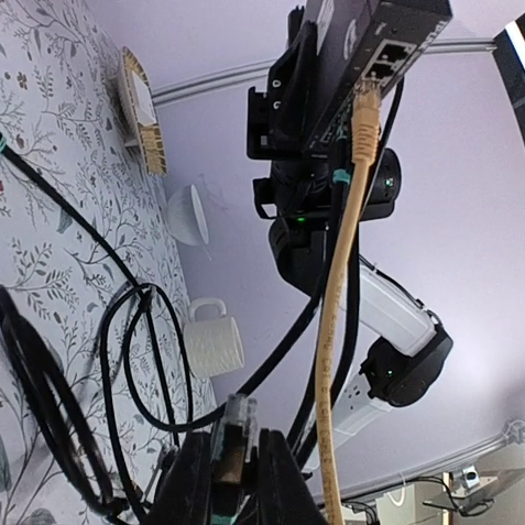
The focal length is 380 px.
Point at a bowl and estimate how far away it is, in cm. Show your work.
Location: (193, 211)
Edge pixels: (178, 190), (192, 245)
Apparent size = sqrt((192 - 178)^2 + (245 - 190)^2) = 57 px
True size: about 10.6 cm
Distance = focal length * true size / apparent size = 380 * 10.6 / 57 = 70.7 cm
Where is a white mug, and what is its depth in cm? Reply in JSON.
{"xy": [215, 343], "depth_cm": 59.1}
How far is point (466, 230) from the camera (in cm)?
77.6
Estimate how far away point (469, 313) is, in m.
0.771
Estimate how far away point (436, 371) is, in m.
0.428
